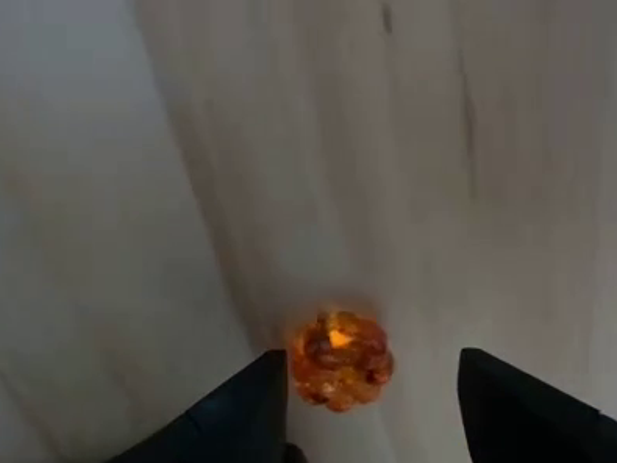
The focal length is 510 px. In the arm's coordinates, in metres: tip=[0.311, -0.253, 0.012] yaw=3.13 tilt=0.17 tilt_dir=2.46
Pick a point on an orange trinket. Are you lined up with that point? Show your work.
Orange trinket: pixel (341, 362)
Going straight down, the gripper lands at: (362, 356)
Offset right in the image ≈ -0.005 m
Offset up in the image ≈ -0.001 m
Image right, in the arm's axes = (cos(yaw), sin(yaw)) = (cos(3.13), sin(3.13)) = (-1.000, 0.012)
Image up, in the arm's axes = (-sin(yaw), cos(yaw)) = (-0.012, -1.000)
Move = offset right × image right + offset up × image up = -0.005 × (-1.000, 0.012) + (-0.001) × (-0.012, -1.000) = (0.005, 0.001) m
New position = tip + move = (0.311, -0.253) + (0.005, 0.001) = (0.316, -0.252) m
Length of the move = √(0.005² + 0.001²) = 0.005 m
Lined up (within 0.02 m)? 0.005 < 0.02, so yes
